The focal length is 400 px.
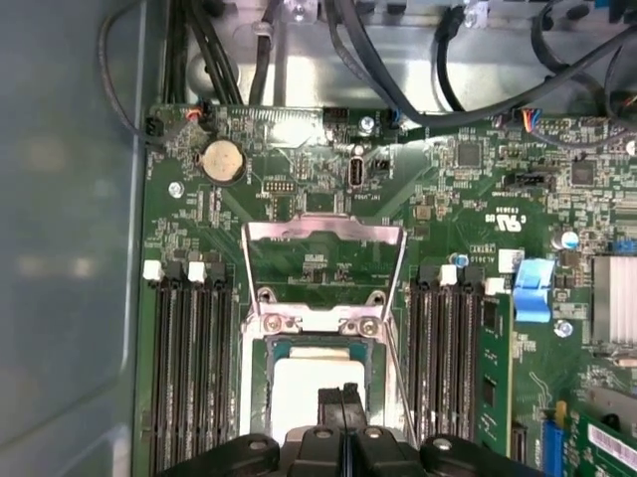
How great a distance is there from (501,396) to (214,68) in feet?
0.69

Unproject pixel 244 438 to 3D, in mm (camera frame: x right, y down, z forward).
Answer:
(-18, 49, 98)

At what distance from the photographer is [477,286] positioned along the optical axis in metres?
0.19

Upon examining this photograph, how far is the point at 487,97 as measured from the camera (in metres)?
0.21

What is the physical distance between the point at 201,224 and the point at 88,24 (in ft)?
0.31

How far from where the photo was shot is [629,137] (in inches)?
7.80

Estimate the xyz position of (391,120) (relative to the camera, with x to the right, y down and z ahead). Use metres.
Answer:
(0.035, -0.057, 0.183)

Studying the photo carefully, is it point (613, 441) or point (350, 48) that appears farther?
point (350, 48)

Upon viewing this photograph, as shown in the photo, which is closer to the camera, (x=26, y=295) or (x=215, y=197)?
(x=26, y=295)

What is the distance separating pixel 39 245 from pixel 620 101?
10.41 inches

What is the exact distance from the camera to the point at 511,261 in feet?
0.64

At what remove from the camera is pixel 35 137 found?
125 millimetres

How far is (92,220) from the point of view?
6.23 inches

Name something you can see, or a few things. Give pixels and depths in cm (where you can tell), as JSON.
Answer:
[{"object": "round coin battery", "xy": [221, 160], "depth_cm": 19.2}, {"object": "cpu cover", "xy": [323, 232]}]

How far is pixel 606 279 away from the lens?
18.6 centimetres

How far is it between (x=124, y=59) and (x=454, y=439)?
0.646 feet

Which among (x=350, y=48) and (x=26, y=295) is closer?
(x=26, y=295)

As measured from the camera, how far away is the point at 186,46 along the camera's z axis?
0.710 ft
